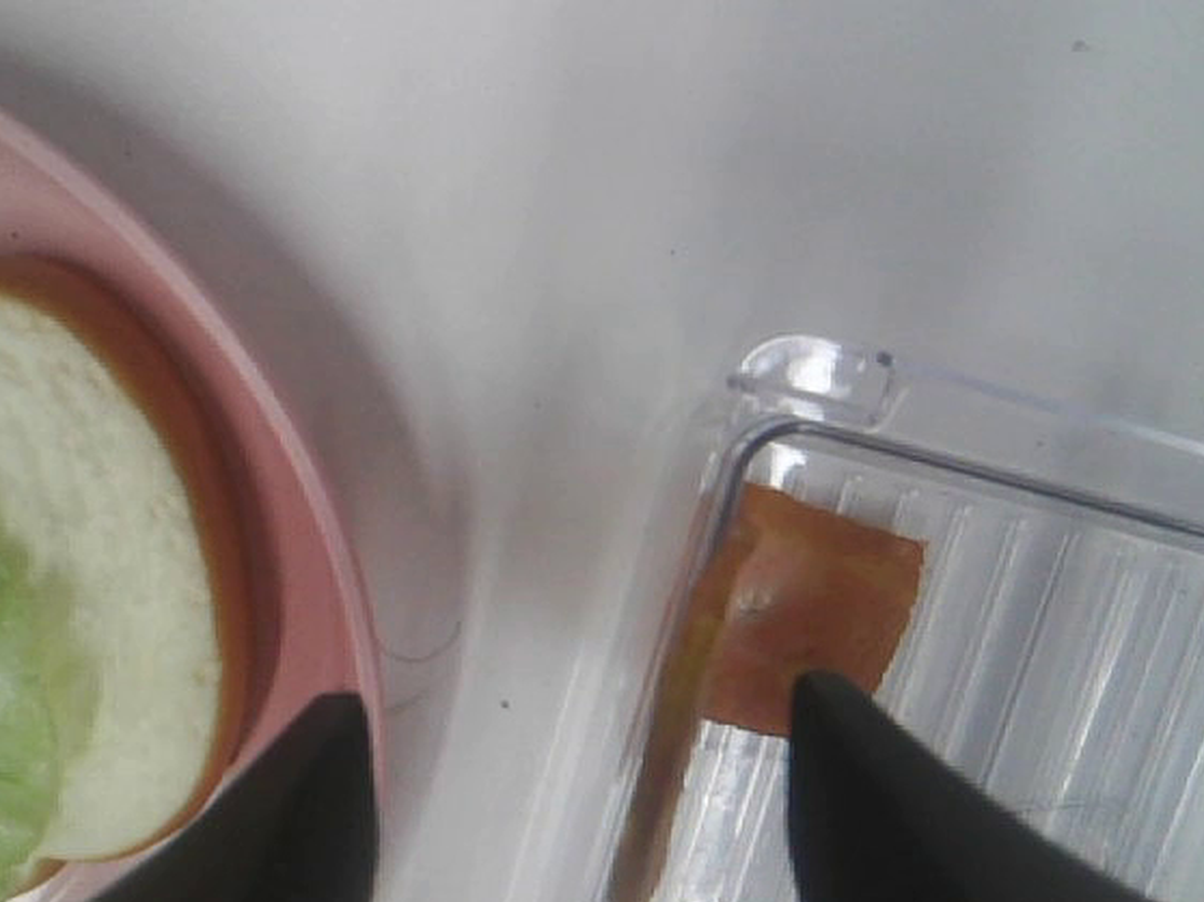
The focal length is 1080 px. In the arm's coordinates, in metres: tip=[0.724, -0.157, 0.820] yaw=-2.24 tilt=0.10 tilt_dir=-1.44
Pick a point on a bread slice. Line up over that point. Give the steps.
Bread slice: pixel (14, 354)
Going straight down, the gripper lands at: (528, 533)
Offset right in the image: about -0.075 m
Offset up in the image: about 0.035 m
Image right, in the arm's axes = (cos(yaw), sin(yaw)) = (cos(-2.24), sin(-2.24)) = (-0.620, -0.784)
Image up, in the arm's axes = (-sin(yaw), cos(yaw)) = (0.784, -0.620)
Move = offset right * image right + offset up * image up = -0.075 * (-0.620, -0.784) + 0.035 * (0.784, -0.620) = (0.074, 0.037) m
Goal = tip + move = (0.724, -0.157) + (0.074, 0.037) = (0.798, -0.120) m
Distance to move = sqrt(0.074^2 + 0.037^2) = 0.083 m
Already lined up (within 0.02 m)? 0.083 >= 0.02, so no
